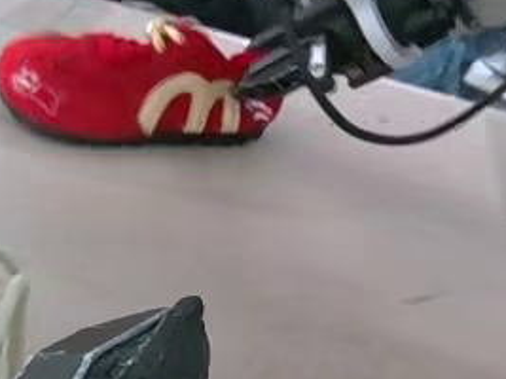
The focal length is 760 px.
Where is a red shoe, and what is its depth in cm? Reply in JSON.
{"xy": [95, 90], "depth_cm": 42.2}
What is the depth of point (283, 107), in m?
0.529
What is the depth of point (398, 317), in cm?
37.7
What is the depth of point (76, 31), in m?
0.543
